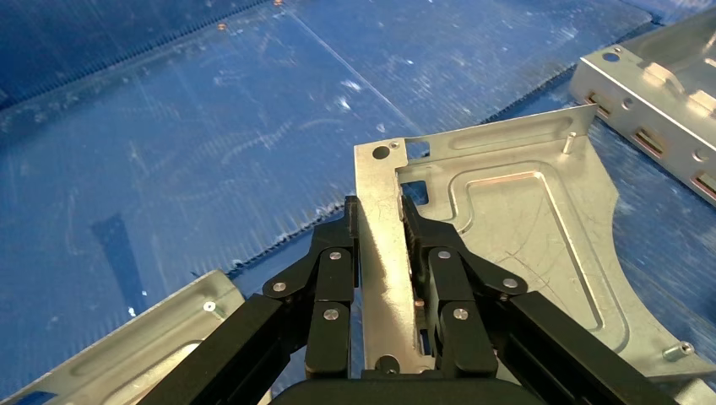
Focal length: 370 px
**Ranking the surface at (595, 220) and the surface at (239, 321) by distance from the camera, which comes out farther?**
surface at (595, 220)

**does the surface at (217, 156) exceed 0.4 m in distance from the camera**
no

**Which is the far one, the surface at (556, 318) or the surface at (549, 256)?**
surface at (549, 256)

**Which object has the greater depth, the surface at (120, 292) or the surface at (55, 148)?**
surface at (55, 148)

**Judging from the image, how far is the surface at (239, 321) from the surface at (120, 292) in metres? No need to be exact. Digits only.**
0.12

